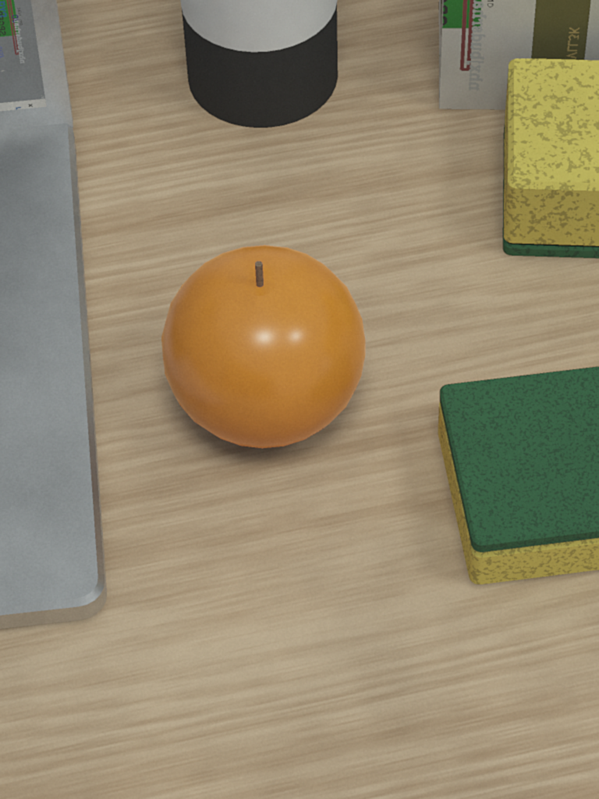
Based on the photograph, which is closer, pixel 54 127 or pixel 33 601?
pixel 33 601

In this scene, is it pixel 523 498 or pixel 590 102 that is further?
pixel 590 102

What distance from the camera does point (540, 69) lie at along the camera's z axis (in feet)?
2.595

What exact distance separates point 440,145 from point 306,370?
167mm

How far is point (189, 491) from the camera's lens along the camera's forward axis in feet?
2.374

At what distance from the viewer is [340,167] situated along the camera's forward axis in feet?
2.678

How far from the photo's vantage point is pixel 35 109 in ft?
2.665

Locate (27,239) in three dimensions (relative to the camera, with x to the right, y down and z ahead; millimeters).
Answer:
(-100, -59, 781)

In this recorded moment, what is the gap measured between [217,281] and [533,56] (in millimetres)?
184

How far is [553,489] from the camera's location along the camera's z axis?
689mm

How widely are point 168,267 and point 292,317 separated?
109mm

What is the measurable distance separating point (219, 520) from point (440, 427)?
0.082 metres

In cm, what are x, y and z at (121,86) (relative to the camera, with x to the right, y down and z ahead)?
(-7.1, -12.5, 84.7)

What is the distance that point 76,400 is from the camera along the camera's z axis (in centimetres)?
73.4

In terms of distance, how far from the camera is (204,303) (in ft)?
2.287

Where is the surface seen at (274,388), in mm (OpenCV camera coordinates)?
(-8, -4, 690)

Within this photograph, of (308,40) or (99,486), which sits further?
(308,40)

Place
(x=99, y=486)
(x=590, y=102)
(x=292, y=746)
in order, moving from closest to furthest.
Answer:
(x=292, y=746)
(x=99, y=486)
(x=590, y=102)

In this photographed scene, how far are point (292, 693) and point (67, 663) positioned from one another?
0.240 ft

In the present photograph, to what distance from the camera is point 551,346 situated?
75.9 centimetres

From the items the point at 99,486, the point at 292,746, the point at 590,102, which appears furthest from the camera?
the point at 590,102

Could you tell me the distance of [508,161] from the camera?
0.765m

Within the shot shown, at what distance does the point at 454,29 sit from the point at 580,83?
0.053 meters
